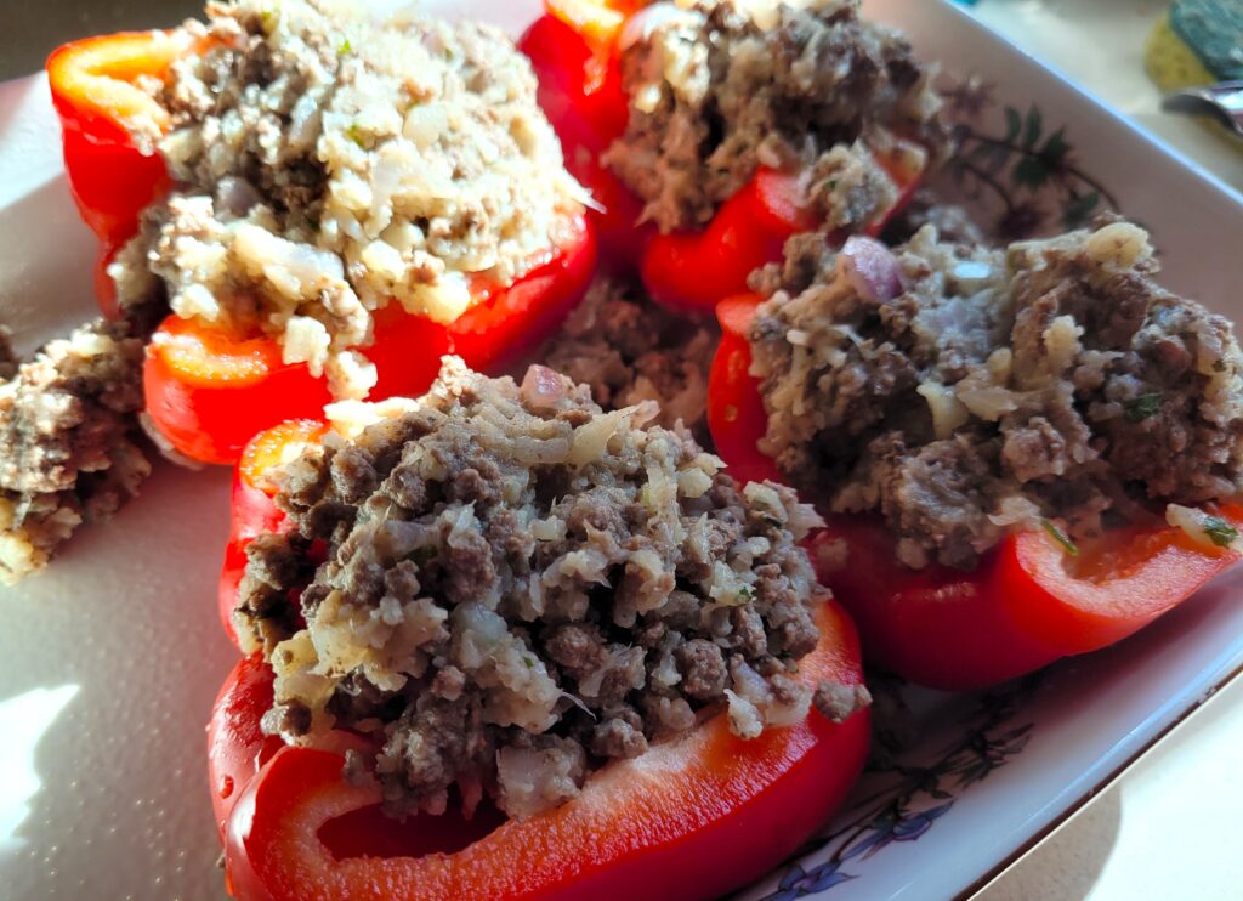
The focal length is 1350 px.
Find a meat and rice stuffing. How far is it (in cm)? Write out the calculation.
Location: (523, 591)
Edge pixels: (245, 587), (822, 596)
Apparent size = √((822 - 245)² + (596 - 587)²) = 577 px
Physical size ≈ 7.5 cm
Distance from the camera = focal length × physical size / apparent size = 1350 × 7.5 / 577 = 17.5 cm
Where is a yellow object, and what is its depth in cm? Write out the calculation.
Location: (1173, 60)
Edge pixels: (1151, 33), (1193, 86)
Apparent size = √((1193 - 1151)² + (86 - 33)²) = 68 px
Physical size ≈ 1.8 cm
Distance from the camera = focal length × physical size / apparent size = 1350 × 1.8 / 68 = 35.7 cm
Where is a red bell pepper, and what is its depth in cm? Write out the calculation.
Location: (249, 367)
Edge pixels: (66, 165), (499, 367)
Apparent size = √((499 - 66)² + (367 - 165)²) = 478 px
Physical size ≈ 7.9 cm
Distance from the camera = focal length × physical size / apparent size = 1350 × 7.9 / 478 = 22.3 cm
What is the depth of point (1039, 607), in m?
0.187
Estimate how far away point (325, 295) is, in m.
0.211
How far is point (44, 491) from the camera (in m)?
0.222
